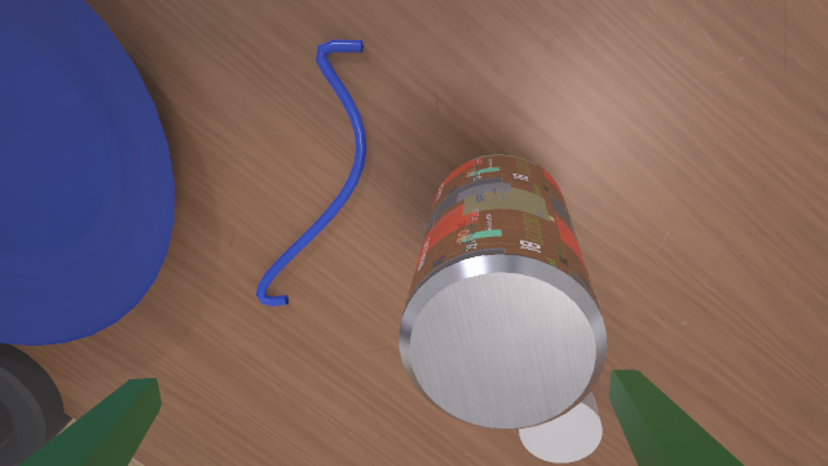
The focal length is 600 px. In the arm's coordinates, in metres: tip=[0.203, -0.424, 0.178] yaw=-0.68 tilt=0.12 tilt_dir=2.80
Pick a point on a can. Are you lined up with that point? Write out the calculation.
Can: pixel (502, 300)
Where the gripper would land: (443, 164)
Offset right in the picture ~ 0.027 m
Offset up in the picture ~ -0.008 m
Picture right, in the arm's axes = (cos(yaw), sin(yaw)) = (cos(-0.68), sin(-0.68)) = (0.778, -0.629)
Picture up, in the arm's axes = (-sin(yaw), cos(yaw)) = (0.629, 0.778)
Move = offset right * picture right + offset up * picture up = 0.027 * (0.778, -0.629) + (-0.008) * (0.629, 0.778) = (0.016, -0.023) m
Target = tip + move = (0.203, -0.424) + (0.016, -0.023) = (0.219, -0.447) m
Length of the move = sqrt(0.016**2 + (-0.023)**2) = 0.028 m
Lined up (within 0.02 m)? 0.028 >= 0.02, so no
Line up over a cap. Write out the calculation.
Cap: pixel (566, 434)
Where the gripper would land: (443, 164)
Offset right in the picture ~ 0.066 m
Offset up in the picture ~ -0.145 m
Picture right, in the arm's axes = (cos(yaw), sin(yaw)) = (cos(-0.68), sin(-0.68)) = (0.778, -0.629)
Picture up, in the arm's axes = (-sin(yaw), cos(yaw)) = (0.629, 0.778)
Move = offset right * picture right + offset up * picture up = 0.066 * (0.778, -0.629) + (-0.145) * (0.629, 0.778) = (-0.040, -0.154) m
Target = tip + move = (0.203, -0.424) + (-0.040, -0.154) = (0.163, -0.578) m
Length of the move = sqrt((-0.040)**2 + (-0.154)**2) = 0.159 m
Lined up before moving (within 0.02 m)? 0.159 >= 0.02, so no
